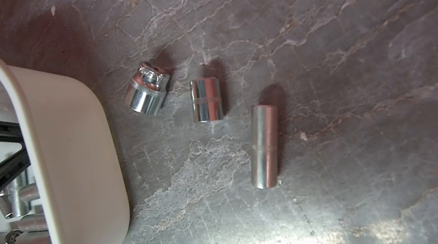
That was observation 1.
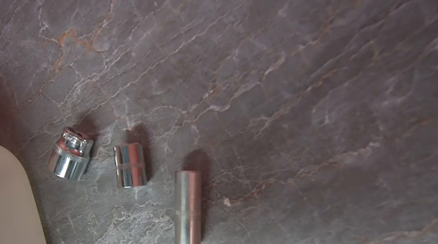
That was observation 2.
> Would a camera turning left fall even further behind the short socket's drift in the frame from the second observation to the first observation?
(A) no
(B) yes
(B)
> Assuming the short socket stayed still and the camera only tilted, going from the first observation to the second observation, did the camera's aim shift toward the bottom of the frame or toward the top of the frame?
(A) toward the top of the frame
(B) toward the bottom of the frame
(A)
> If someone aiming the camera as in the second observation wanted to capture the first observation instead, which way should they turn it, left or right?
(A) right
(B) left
(B)
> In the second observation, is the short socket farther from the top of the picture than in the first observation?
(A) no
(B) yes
(B)
